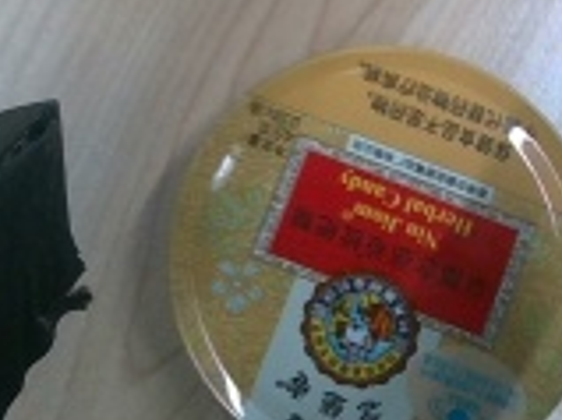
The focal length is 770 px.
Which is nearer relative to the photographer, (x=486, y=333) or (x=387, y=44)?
(x=486, y=333)

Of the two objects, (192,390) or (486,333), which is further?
(192,390)

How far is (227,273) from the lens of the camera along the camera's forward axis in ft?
0.403

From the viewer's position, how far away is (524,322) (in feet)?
0.398

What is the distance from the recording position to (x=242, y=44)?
0.148 meters

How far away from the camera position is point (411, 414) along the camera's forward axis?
0.397ft

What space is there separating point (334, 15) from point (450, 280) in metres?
0.058

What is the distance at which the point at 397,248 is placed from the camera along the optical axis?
122 mm

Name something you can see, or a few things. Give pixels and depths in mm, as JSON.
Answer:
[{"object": "round herbal candy tin", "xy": [387, 266], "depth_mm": 122}]

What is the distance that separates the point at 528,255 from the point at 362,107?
0.115ft

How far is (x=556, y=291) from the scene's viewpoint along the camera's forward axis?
0.399 feet

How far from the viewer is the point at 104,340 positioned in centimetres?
14.8

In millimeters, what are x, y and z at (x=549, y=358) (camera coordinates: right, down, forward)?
(41, 23, 121)

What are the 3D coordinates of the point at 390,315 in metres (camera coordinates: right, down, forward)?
(0.017, 0.016, 0.122)

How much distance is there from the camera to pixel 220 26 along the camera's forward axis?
14.9 cm

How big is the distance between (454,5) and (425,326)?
0.064 m
